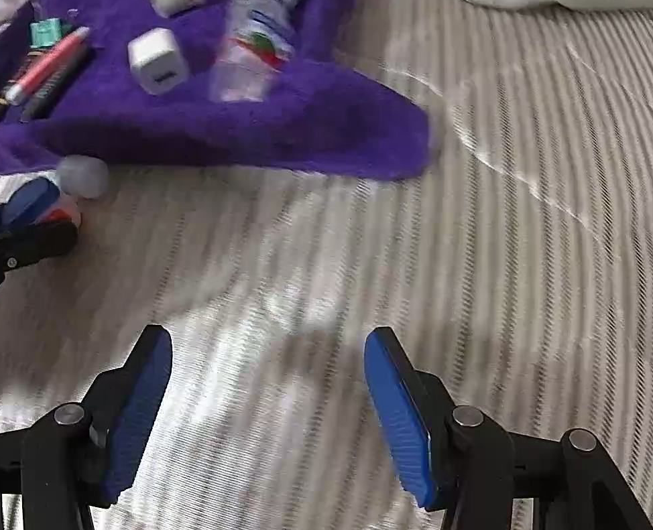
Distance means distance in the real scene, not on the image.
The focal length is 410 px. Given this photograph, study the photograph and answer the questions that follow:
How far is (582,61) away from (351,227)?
172 mm

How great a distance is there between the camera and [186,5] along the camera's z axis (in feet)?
0.769

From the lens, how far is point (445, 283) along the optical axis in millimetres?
152

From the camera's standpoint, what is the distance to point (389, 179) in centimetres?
16.9

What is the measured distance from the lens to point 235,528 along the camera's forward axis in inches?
5.05

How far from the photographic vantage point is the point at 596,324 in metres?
0.137

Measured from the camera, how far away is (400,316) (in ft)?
0.495

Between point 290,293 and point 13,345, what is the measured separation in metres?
0.153

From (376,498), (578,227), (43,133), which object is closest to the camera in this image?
(376,498)

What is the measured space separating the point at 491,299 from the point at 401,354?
0.061 metres

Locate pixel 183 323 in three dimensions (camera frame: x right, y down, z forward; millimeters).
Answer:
(-58, 25, 162)

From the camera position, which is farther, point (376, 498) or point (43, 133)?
point (43, 133)

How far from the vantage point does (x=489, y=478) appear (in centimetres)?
6.3

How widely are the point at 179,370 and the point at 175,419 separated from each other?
0.020 m

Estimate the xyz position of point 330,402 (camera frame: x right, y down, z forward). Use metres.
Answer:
(0.002, 0.049, 0.143)

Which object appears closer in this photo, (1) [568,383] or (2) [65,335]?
(1) [568,383]

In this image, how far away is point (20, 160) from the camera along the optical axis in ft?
0.657

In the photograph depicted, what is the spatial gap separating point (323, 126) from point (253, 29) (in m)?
0.069

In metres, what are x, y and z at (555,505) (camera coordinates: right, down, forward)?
(0.047, 0.048, 0.062)

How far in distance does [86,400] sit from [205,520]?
0.287 feet

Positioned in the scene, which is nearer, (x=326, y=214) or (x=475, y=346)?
(x=475, y=346)

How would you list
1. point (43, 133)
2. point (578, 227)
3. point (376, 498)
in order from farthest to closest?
point (43, 133) > point (578, 227) > point (376, 498)

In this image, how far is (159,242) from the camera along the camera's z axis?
179 mm
